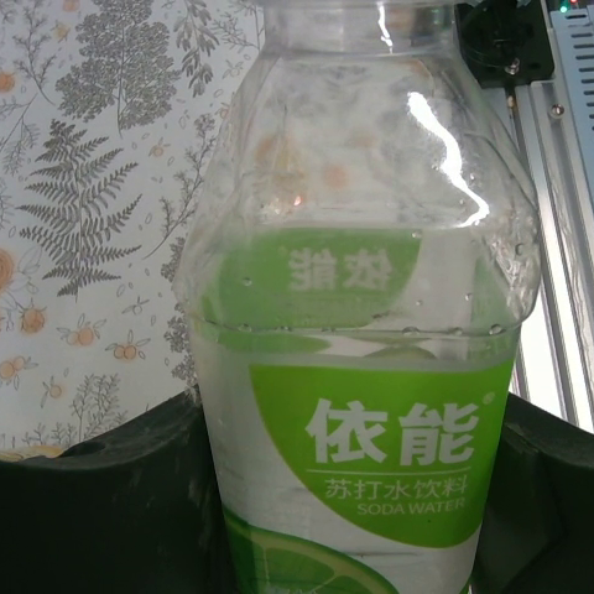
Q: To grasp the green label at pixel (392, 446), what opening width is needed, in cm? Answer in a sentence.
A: Side to side, the width of the green label at pixel (392, 446) is about 3.5 cm.
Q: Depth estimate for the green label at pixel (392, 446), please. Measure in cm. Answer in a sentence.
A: The green label at pixel (392, 446) lies at roughly 7.4 cm from the camera.
